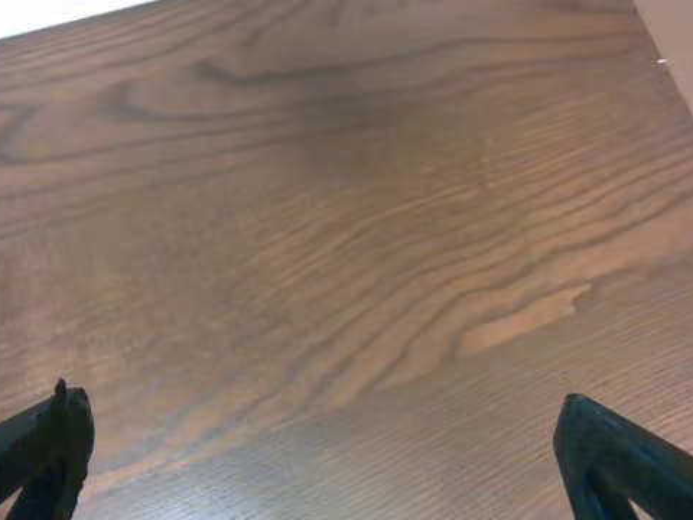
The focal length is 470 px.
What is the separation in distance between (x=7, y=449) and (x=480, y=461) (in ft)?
1.085

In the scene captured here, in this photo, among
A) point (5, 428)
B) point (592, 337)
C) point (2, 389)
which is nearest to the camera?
point (5, 428)

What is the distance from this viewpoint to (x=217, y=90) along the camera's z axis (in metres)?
0.369

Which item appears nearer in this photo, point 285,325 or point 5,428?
point 5,428

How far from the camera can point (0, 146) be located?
0.339m

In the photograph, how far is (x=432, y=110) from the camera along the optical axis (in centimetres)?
38.9

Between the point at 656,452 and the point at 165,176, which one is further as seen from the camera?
the point at 165,176

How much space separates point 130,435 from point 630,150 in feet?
1.483

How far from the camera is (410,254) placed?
1.193ft

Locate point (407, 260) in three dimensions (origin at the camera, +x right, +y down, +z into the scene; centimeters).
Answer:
(4.7, 0.1, 36.3)

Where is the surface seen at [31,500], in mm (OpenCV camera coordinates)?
(-55, 42, 79)

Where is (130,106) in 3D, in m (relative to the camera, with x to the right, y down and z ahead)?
(-0.169, -0.121, 0.357)

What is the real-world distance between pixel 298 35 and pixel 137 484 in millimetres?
362

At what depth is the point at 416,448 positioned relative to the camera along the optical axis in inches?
13.26

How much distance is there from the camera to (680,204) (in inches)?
15.79

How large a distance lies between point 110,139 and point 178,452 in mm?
238

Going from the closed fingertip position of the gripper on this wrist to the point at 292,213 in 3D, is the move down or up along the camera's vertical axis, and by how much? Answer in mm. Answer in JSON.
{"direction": "up", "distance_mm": 70}

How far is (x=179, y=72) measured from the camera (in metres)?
0.367

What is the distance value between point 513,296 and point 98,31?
392mm

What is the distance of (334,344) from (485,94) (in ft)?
0.798

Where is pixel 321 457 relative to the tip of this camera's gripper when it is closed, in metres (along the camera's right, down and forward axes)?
(-0.013, 0.104, 0.233)

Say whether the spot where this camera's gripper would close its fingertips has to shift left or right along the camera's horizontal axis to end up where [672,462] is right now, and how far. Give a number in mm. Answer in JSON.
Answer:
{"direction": "right", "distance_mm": 52}

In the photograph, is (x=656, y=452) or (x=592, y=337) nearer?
(x=656, y=452)

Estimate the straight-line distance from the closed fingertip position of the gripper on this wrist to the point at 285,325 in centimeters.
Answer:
25.0

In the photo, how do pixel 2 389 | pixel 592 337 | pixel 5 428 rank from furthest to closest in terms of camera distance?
pixel 592 337 → pixel 2 389 → pixel 5 428

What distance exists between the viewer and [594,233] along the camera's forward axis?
386 millimetres

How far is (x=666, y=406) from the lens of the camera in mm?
366
